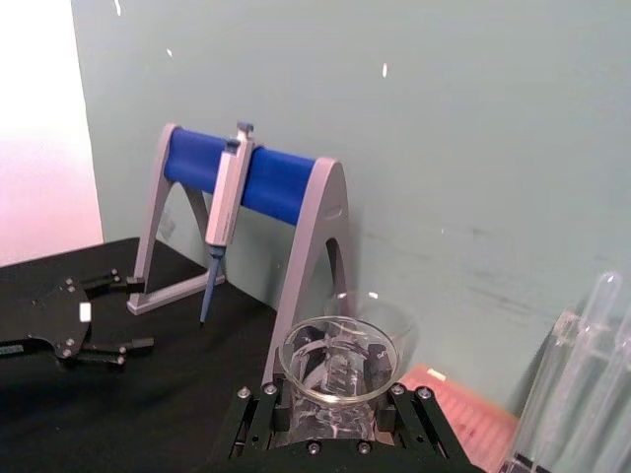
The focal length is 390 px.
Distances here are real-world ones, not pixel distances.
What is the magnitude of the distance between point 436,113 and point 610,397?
0.297 metres

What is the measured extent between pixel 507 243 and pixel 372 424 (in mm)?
283

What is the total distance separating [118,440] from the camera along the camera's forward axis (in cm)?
37.5

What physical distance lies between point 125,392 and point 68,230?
2.416 feet

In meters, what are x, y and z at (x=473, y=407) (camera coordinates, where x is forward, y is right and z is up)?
(0.385, 0.161, -0.171)

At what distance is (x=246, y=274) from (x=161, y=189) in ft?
0.652

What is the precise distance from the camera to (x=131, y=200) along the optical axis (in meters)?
0.895

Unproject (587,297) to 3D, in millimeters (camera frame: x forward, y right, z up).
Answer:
(329, 234, -52)

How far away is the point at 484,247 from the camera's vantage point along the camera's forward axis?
0.379m

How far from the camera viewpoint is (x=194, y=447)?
37.5 centimetres

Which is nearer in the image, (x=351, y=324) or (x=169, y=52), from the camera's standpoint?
(x=351, y=324)

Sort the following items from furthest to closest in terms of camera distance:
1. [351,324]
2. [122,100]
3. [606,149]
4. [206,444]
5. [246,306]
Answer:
[122,100] > [246,306] > [206,444] > [606,149] > [351,324]

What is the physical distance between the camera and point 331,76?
1.477ft

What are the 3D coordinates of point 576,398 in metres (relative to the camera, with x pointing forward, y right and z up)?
(0.351, 0.241, -0.148)

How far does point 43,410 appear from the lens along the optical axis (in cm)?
40.2

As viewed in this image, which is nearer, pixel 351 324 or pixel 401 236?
pixel 351 324

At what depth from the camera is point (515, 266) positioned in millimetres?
364

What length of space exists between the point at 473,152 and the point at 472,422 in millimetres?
257

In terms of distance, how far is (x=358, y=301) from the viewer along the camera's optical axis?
17.90 inches

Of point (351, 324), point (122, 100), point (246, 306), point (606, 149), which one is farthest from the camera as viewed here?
point (122, 100)

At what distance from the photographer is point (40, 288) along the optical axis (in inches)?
24.28

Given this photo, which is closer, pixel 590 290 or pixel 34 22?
pixel 590 290

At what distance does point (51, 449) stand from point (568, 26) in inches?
22.61
